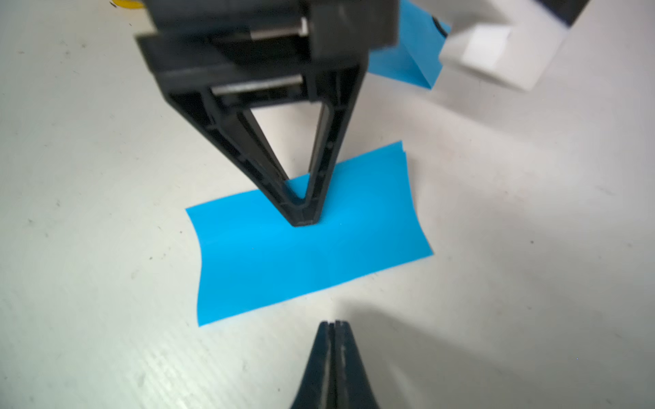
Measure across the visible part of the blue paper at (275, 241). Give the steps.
True span ≈ 12.1 cm
Edges: (202, 265), (411, 199)
Span in pixels = √((411 - 202)² + (265 - 199)²) = 219 px
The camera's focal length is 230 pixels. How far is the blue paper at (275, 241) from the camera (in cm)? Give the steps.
Depth = focal length · true span / span in pixels = 230 · 12.1 / 219 = 12.7 cm
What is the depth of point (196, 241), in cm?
13.1
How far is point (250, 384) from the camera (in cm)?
10.2
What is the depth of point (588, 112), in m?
0.152
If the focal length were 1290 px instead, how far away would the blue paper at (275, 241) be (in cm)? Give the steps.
Depth = focal length · true span / span in pixels = 1290 · 12.1 / 219 = 71.3 cm
